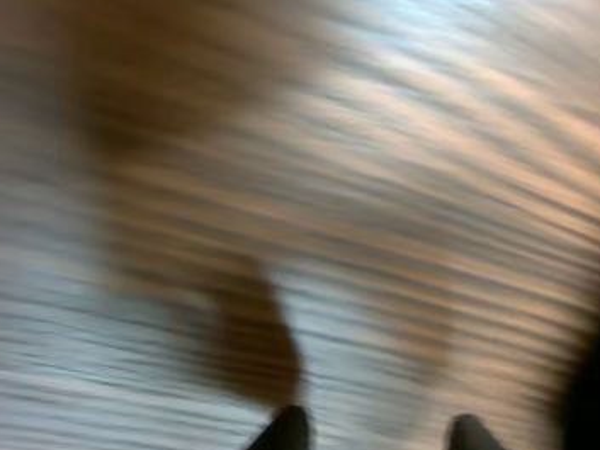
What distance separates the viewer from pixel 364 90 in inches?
3.01

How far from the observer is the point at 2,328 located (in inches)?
3.46

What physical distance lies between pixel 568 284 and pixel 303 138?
0.055 meters

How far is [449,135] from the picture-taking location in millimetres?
80

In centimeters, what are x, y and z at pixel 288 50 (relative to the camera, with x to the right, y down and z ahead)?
(-0.1, -2.3, 7.4)

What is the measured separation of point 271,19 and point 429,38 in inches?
0.83

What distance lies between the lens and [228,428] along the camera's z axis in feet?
0.330

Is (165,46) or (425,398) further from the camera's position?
(425,398)

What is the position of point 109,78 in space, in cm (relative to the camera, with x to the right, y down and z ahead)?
(-2.3, -1.8, 7.4)

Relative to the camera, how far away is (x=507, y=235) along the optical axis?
0.088 metres

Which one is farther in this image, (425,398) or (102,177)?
(425,398)

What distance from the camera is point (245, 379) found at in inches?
3.78

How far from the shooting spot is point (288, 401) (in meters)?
0.099

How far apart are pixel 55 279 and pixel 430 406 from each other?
6.8 cm

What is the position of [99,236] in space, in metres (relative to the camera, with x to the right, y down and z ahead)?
(-0.028, 0.002, 0.083)

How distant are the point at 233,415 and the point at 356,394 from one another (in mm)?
22

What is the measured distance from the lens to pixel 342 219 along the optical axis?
85 millimetres

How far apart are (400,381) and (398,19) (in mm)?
62

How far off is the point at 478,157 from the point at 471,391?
4.8 centimetres

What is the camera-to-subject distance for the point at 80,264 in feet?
0.277
